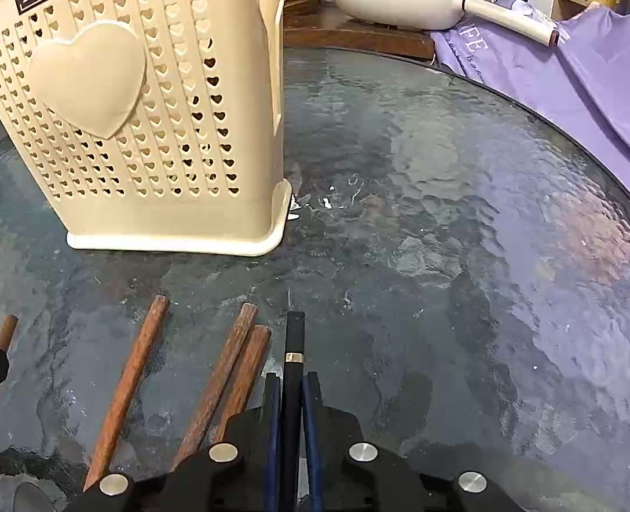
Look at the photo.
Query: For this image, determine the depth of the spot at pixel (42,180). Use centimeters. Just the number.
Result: 14.4
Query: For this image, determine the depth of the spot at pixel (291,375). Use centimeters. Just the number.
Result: 11.9
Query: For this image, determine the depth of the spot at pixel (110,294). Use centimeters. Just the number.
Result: 15.8
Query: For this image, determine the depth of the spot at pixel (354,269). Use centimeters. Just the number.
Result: 17.1
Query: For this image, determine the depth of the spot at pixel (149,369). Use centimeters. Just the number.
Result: 13.2
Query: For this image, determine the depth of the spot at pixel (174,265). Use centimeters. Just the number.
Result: 17.1
